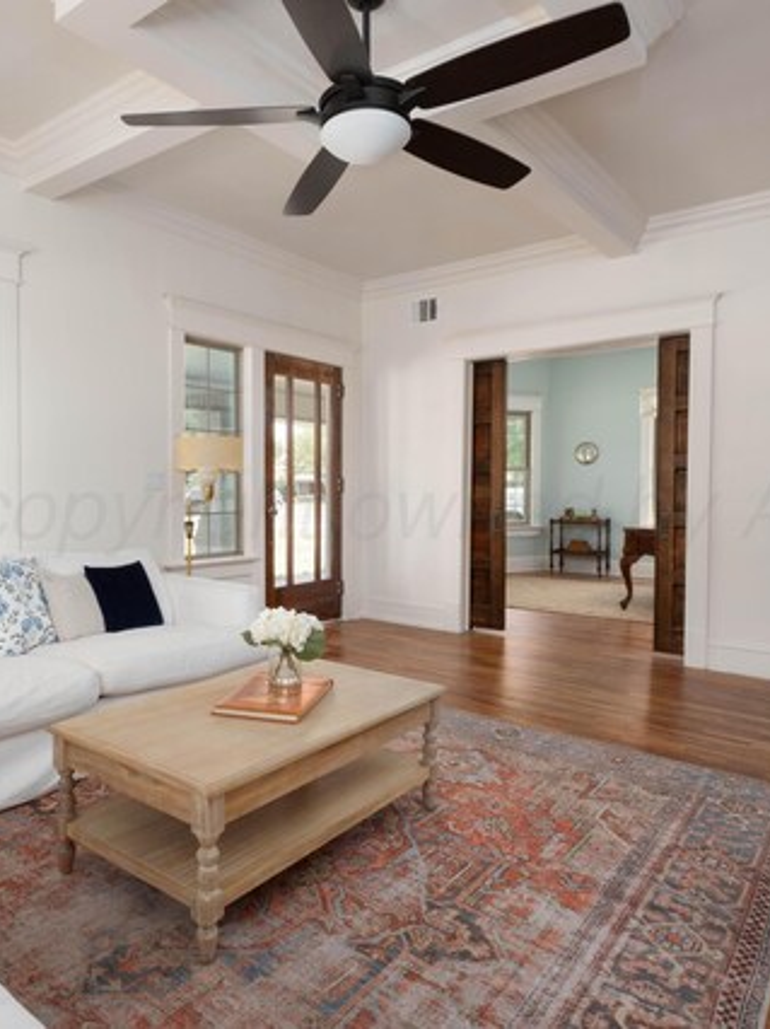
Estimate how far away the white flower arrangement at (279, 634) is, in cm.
242.0
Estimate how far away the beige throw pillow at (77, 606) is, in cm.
345.7
